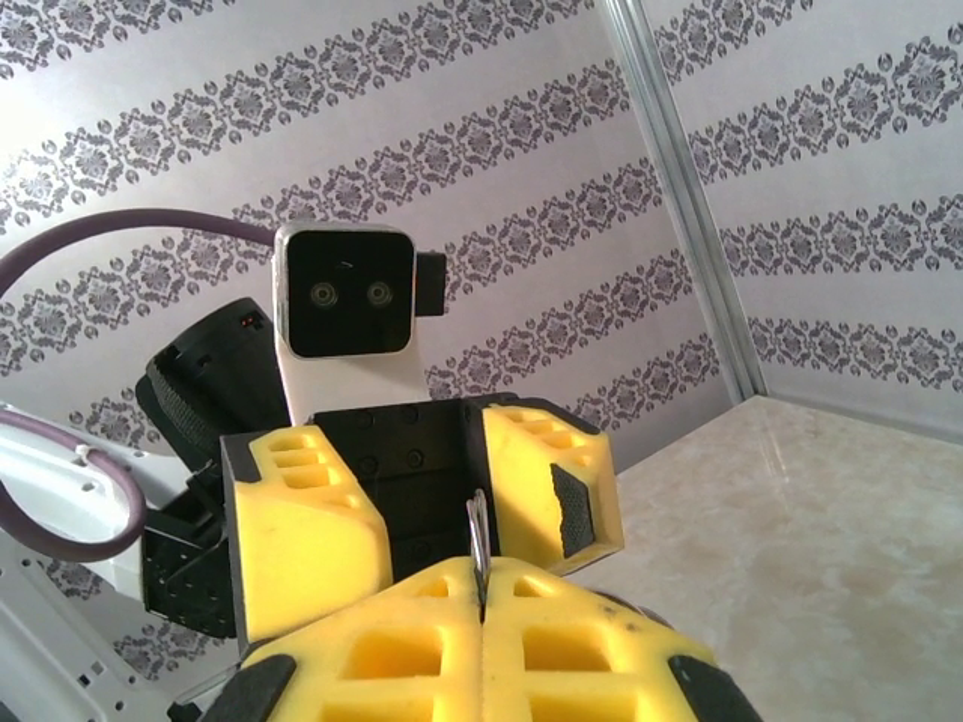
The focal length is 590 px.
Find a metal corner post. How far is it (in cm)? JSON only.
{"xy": [647, 81], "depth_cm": 77.8}
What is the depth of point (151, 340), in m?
0.677
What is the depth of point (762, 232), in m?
0.743
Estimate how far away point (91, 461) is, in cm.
31.3
